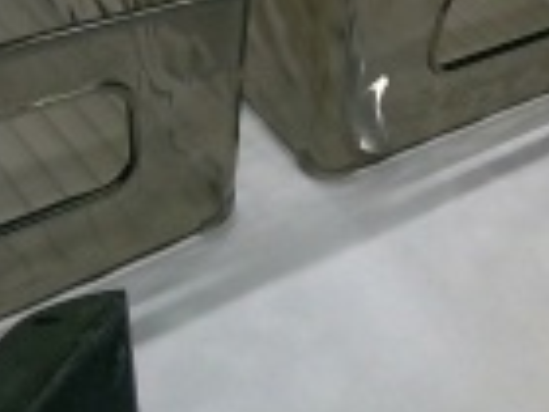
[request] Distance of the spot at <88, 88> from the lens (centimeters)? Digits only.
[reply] 18.5
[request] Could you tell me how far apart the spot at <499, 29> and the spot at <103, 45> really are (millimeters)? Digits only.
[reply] 193
